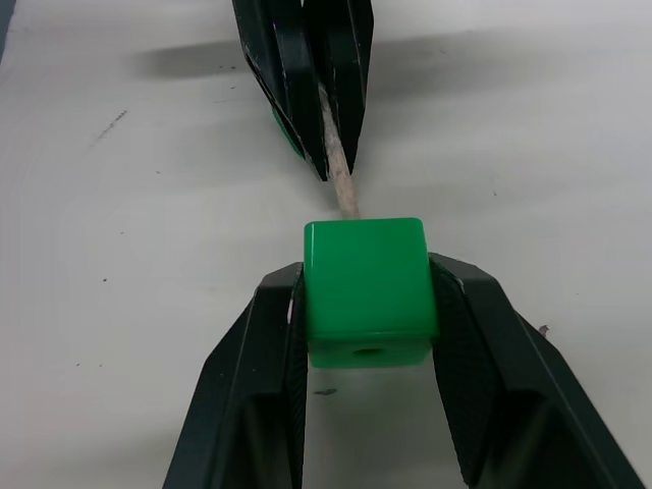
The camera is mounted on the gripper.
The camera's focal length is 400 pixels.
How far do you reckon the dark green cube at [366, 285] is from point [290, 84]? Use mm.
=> 55 mm
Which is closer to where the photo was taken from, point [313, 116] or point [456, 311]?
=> Point [456, 311]
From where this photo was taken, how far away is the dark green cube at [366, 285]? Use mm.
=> 81 mm
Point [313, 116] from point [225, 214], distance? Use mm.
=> 41 mm
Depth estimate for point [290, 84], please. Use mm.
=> 100 mm
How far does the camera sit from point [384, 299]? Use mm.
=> 79 mm
